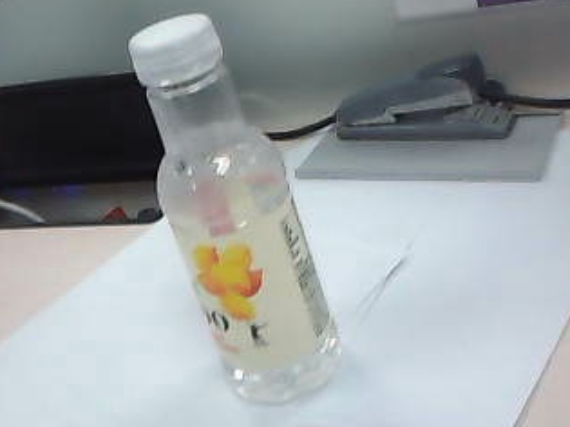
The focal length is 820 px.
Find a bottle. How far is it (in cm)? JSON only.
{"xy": [225, 198], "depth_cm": 37.8}
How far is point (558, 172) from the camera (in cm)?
54.1
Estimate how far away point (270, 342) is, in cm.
40.8
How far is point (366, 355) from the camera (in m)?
0.44
